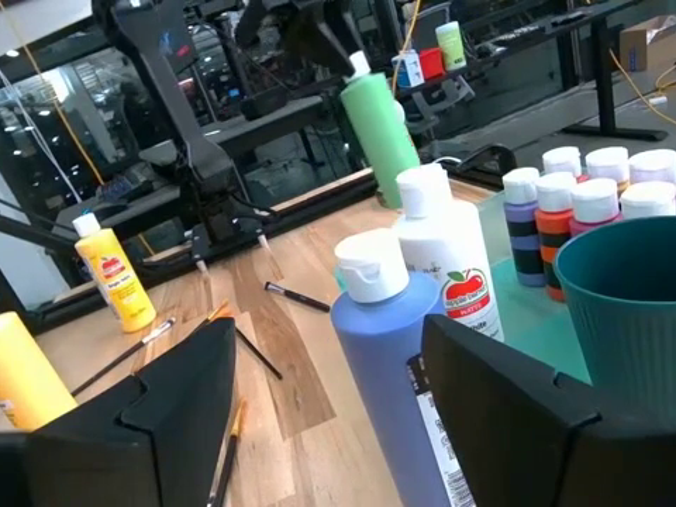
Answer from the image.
depth to the blue bottle @ [386, 338]: 184 mm
TCP lateral offset to the blue bottle @ [386, 338]: right 27 mm
